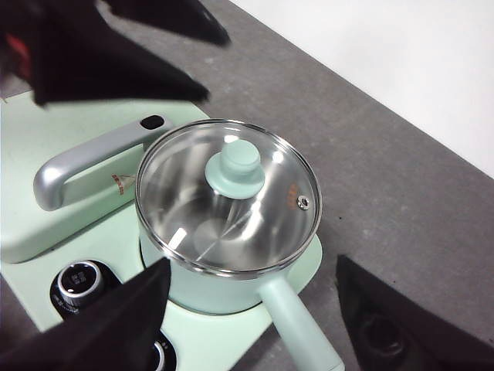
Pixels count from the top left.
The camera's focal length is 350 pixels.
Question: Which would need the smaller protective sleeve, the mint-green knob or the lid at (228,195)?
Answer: the mint-green knob

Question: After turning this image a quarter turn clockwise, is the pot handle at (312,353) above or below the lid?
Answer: below

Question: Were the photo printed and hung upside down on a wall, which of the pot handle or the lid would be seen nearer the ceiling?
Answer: the pot handle

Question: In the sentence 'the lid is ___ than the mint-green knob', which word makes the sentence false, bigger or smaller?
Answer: smaller

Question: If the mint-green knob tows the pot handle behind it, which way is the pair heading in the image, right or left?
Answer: left

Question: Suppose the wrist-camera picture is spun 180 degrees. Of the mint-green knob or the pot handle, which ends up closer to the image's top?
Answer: the pot handle

